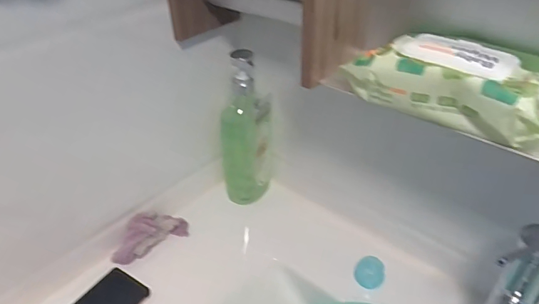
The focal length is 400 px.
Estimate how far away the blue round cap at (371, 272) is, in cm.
59.6
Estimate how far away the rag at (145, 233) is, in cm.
65.5
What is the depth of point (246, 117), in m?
0.658
